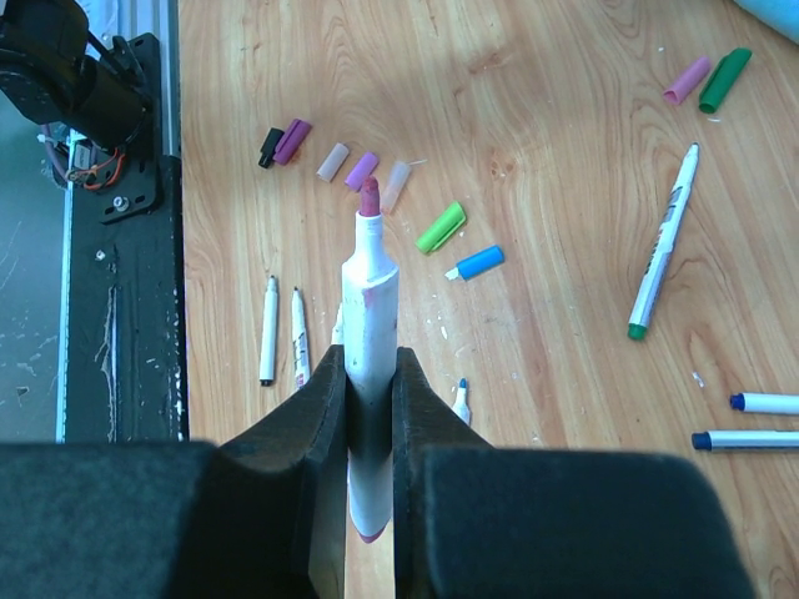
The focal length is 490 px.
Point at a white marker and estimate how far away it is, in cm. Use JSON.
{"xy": [370, 300], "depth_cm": 10.3}
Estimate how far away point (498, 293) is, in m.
0.324
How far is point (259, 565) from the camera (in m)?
0.050
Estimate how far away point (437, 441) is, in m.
0.080
